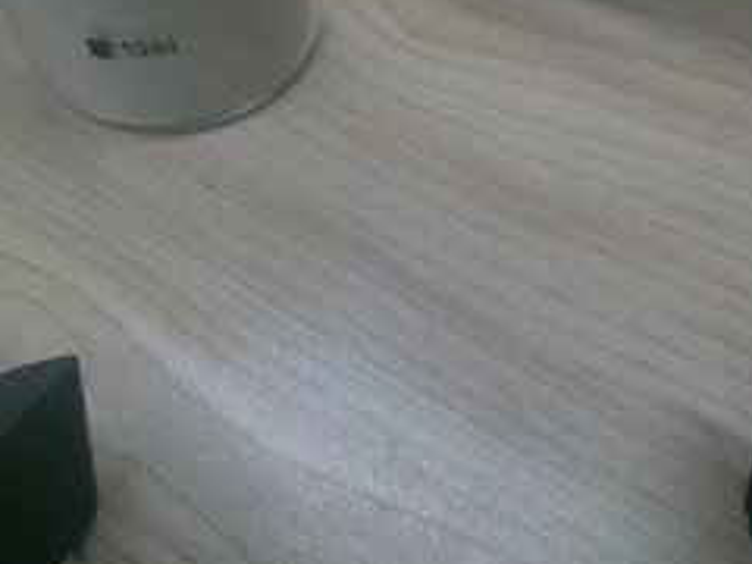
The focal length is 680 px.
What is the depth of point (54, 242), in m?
0.122
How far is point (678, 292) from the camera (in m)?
0.116
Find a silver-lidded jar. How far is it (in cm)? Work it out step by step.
Location: (167, 39)
Endpoints: (23, 47), (314, 47)
Span in pixels = 314 - 23 = 291 px
True span ≈ 5.4 cm
Depth = focal length · true span / span in pixels = 680 · 5.4 / 291 = 12.6 cm
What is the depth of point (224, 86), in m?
0.127
